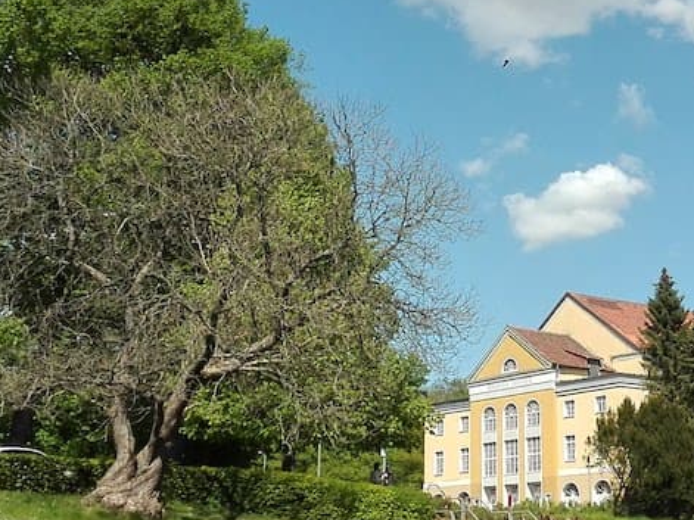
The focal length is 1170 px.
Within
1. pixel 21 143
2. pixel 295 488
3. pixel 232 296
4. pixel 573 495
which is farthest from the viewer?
pixel 573 495

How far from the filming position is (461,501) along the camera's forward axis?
41767 mm

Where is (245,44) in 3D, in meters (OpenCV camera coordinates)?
(-3.30, -7.08, 38.68)

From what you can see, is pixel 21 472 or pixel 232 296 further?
pixel 21 472

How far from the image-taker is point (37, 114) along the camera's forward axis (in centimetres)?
3104

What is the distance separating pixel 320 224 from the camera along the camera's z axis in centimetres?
2577

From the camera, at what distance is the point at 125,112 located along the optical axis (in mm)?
29998

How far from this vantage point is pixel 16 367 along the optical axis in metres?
28.4

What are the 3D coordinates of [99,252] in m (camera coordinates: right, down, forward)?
(-5.84, -0.22, 29.05)

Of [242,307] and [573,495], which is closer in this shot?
[242,307]

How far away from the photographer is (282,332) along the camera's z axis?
2425cm

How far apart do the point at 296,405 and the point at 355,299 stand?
8.05ft

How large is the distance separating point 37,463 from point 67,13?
1336 centimetres

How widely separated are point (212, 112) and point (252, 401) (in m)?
10.9

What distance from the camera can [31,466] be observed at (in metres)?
31.7

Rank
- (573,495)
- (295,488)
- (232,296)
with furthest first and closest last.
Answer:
(573,495)
(295,488)
(232,296)

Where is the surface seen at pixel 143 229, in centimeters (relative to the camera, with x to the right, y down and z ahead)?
(-465, -75, 2798)

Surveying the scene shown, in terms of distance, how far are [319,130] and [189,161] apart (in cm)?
304

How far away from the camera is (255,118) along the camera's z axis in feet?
86.6

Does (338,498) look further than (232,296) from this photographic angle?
Yes

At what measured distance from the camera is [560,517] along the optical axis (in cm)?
4269

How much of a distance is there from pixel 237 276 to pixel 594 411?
5381 centimetres

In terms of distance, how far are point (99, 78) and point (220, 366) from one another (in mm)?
14856
